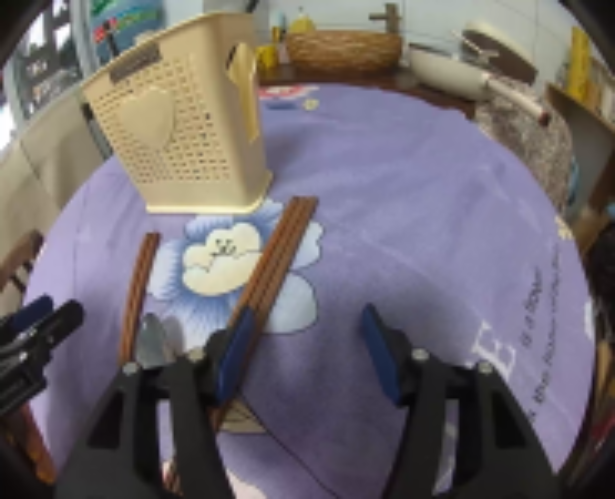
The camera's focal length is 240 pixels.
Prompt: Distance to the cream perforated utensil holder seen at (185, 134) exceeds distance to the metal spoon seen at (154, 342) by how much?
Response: about 23 millimetres

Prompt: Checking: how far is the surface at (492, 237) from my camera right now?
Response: about 148 millimetres

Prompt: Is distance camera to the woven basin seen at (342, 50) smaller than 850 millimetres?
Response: yes

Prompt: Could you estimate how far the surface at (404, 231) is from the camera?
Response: about 160 millimetres

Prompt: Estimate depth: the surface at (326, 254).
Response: about 157 millimetres

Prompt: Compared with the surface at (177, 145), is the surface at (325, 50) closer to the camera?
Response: no

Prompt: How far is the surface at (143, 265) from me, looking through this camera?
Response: about 159 millimetres

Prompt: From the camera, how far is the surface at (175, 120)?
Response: about 122 millimetres

